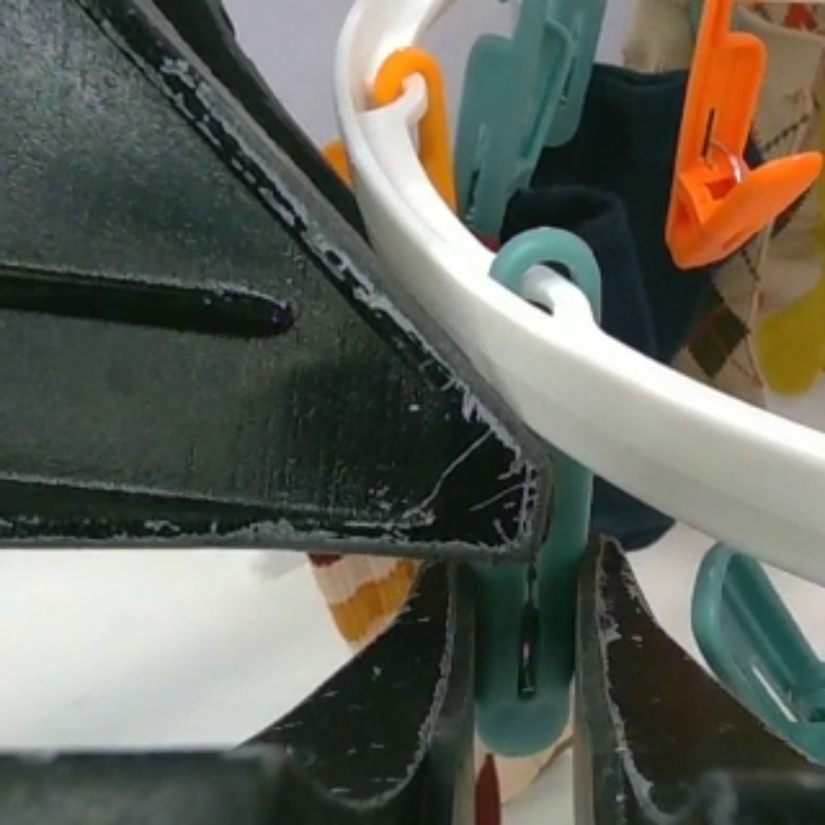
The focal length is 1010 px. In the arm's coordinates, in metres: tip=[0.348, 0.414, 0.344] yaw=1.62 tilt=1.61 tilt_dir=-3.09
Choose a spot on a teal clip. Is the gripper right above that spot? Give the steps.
Teal clip: at (522, 663)
Where the gripper would land: (536, 563)
Gap right in the image ~ -0.002 m
Gap up in the image ~ -0.022 m
Image right, in the arm's axes = (cos(yaw), sin(yaw)) = (cos(1.62), sin(1.62)) = (-0.049, 0.999)
Image up, in the arm's axes = (-sin(yaw), cos(yaw)) = (-0.999, -0.049)
Move = gap right * image right + gap up * image up = -0.002 * (-0.049, 0.999) + (-0.022) * (-0.999, -0.049) = (0.022, -0.001) m
Target = tip + move = (0.348, 0.414) + (0.022, -0.001) = (0.370, 0.413) m
Distance to move = sqrt(0.022**2 + (-0.001)**2) = 0.022 m
Lined up (within 0.02 m)? 0.022 >= 0.02, so no
